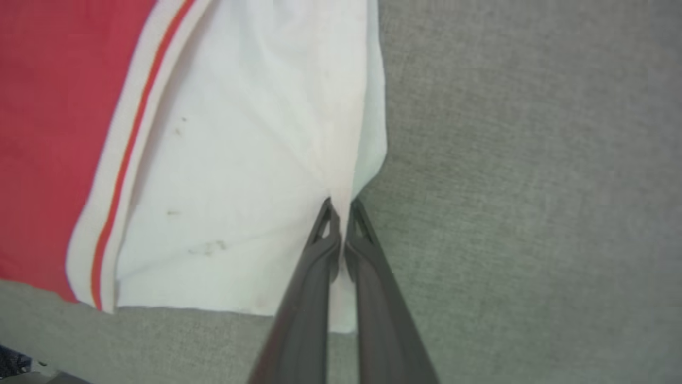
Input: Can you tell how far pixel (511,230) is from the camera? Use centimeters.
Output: 10.4 cm
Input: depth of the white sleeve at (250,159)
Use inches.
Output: 4.1 in
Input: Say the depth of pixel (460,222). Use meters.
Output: 0.104 m
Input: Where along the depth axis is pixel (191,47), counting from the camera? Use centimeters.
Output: 10.0 cm
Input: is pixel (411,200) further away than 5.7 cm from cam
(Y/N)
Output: Y
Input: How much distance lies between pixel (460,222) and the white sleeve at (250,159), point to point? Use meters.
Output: 0.088 m
